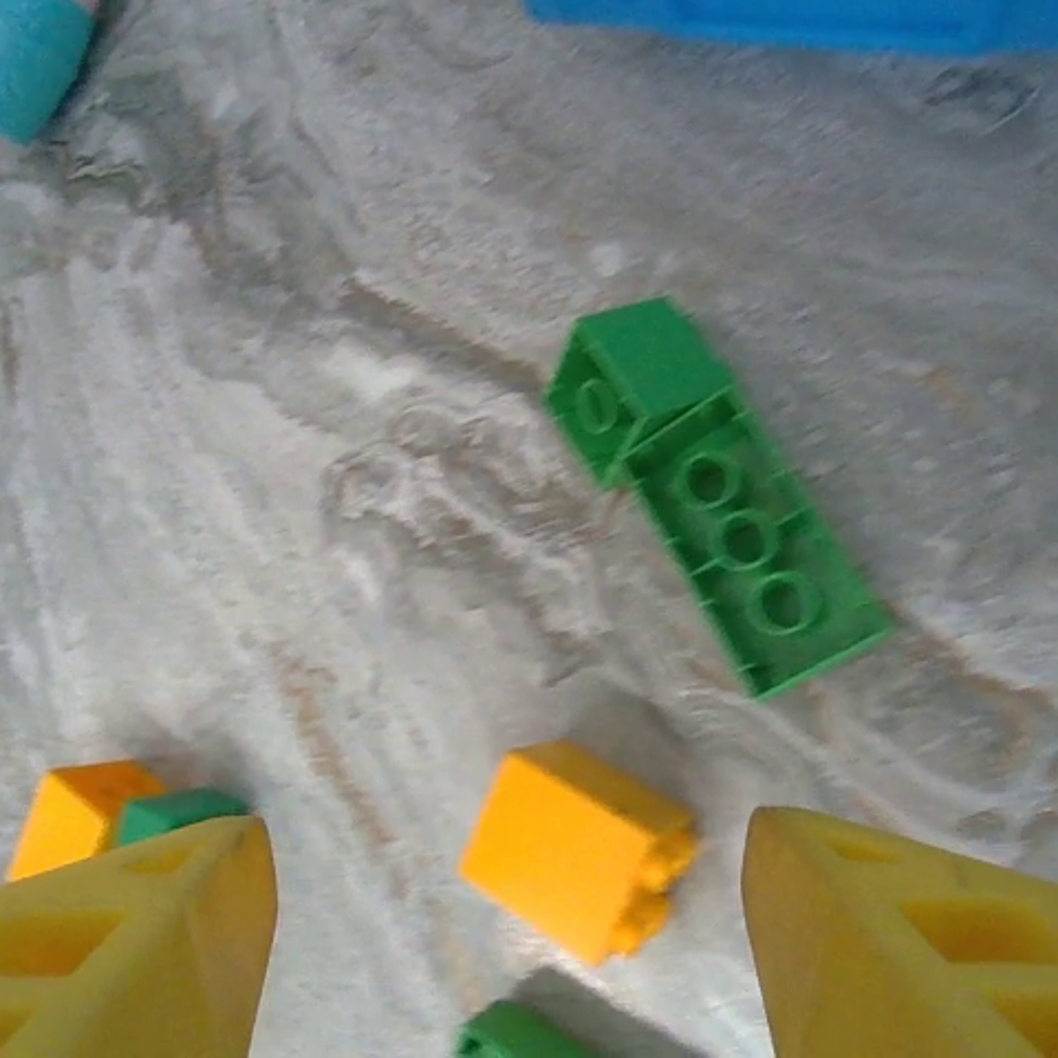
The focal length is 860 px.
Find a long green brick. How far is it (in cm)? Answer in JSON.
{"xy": [746, 541], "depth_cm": 19.2}
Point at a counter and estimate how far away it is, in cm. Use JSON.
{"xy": [234, 486], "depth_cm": 28.9}
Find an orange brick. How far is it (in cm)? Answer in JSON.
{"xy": [576, 849], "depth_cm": 18.5}
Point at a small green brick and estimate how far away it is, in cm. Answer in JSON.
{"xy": [631, 386], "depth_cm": 19.5}
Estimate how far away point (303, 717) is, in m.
0.263
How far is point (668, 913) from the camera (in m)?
0.203
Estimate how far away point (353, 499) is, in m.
0.265
